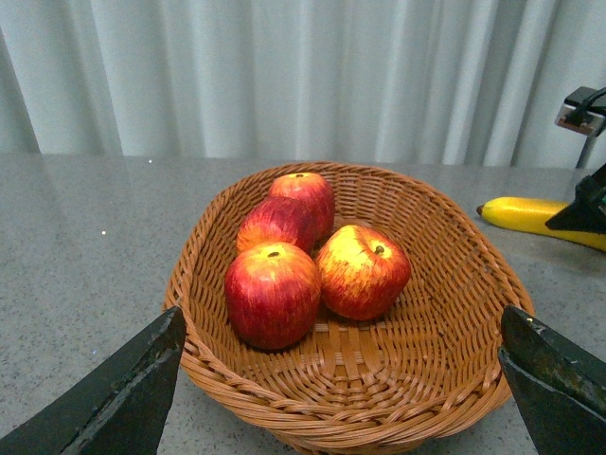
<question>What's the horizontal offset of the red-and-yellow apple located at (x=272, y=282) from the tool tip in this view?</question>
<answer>Left 3 cm</answer>
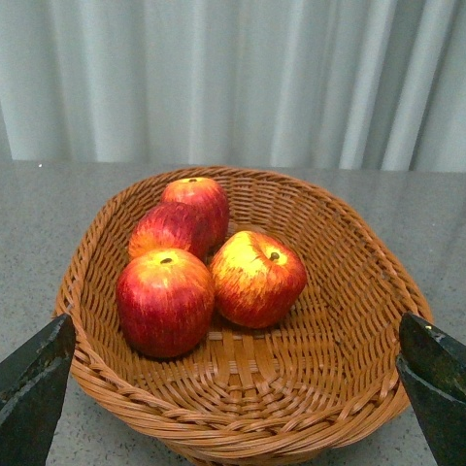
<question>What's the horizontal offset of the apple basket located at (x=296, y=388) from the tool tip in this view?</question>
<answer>Right 5 cm</answer>
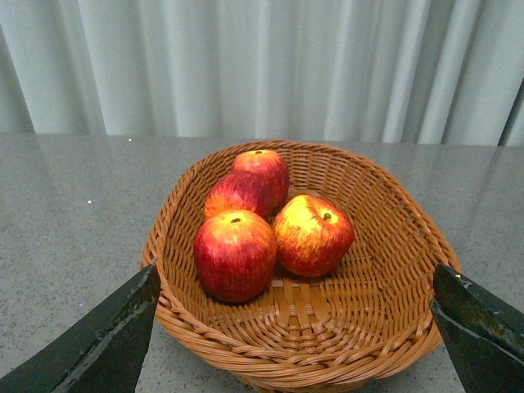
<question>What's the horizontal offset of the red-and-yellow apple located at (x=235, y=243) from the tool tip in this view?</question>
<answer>Left 3 cm</answer>
